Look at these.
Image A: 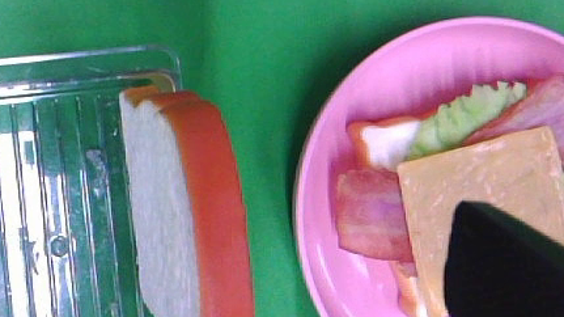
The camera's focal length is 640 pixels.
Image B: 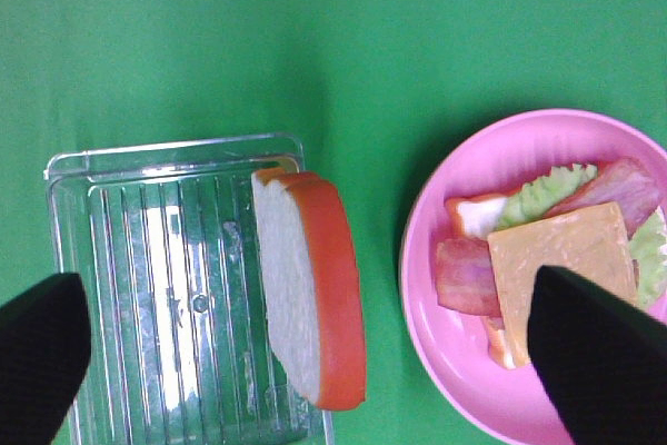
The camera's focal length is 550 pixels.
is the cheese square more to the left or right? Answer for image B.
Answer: right
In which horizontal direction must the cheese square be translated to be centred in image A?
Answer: left
